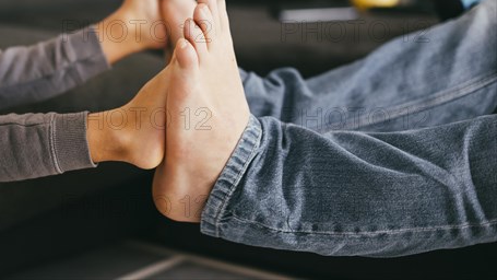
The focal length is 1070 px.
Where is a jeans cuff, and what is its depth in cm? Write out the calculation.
Location: (231, 177)
Edge pixels: (203, 233), (258, 120)
Apparent size = sqrt((258 - 203)^2 + (233 - 120)^2) = 126 px
True size ≈ 13.1 cm
Depth = focal length * true size / apparent size = 1070 * 13.1 / 126 = 111.2 cm
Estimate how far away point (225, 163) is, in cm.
112.3
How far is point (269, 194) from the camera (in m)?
1.103
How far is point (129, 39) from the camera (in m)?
1.373
